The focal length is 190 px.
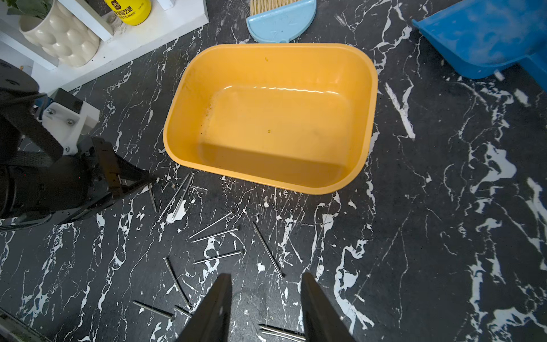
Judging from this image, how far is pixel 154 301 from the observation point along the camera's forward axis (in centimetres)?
27.0

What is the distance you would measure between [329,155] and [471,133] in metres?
0.162

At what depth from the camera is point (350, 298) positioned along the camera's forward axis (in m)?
0.214

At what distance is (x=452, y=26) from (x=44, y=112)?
534 millimetres

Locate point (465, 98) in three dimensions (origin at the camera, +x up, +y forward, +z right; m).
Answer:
(0.086, 0.236, 0.246)

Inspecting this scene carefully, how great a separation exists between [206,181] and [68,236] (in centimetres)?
27.6

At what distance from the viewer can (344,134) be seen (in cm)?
25.6

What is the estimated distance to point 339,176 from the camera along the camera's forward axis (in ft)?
0.796

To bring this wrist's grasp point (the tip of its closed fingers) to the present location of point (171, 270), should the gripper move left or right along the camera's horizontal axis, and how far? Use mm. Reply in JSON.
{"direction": "left", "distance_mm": 134}

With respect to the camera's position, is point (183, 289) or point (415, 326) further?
point (183, 289)

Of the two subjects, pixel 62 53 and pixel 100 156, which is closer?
pixel 100 156

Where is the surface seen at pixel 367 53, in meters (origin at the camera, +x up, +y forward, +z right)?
(0.165, 0.284, 0.151)

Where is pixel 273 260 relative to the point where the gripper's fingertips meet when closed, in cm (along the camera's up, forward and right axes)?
(-5.2, 14.5, 0.9)

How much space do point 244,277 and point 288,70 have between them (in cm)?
26.5

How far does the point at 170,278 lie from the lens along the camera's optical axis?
27.2 cm

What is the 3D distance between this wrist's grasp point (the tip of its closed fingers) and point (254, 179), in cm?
11.9

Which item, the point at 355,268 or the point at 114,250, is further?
the point at 114,250

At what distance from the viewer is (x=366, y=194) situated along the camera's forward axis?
236 mm

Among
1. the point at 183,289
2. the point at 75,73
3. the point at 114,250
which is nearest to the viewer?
the point at 183,289

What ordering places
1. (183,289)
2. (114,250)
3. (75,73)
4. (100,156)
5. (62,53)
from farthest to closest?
1. (75,73)
2. (62,53)
3. (114,250)
4. (183,289)
5. (100,156)

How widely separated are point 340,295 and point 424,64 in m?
0.298

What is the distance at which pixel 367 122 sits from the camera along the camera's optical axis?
190 mm

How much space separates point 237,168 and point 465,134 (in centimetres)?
28.6

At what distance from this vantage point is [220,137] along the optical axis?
304 millimetres

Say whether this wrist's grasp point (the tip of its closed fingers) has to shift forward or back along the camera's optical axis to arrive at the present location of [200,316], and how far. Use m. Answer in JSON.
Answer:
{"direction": "back", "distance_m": 0.029}

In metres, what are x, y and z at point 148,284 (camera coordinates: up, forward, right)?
(-0.151, 0.278, -0.170)

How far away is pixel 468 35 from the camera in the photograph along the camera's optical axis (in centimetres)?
24.8
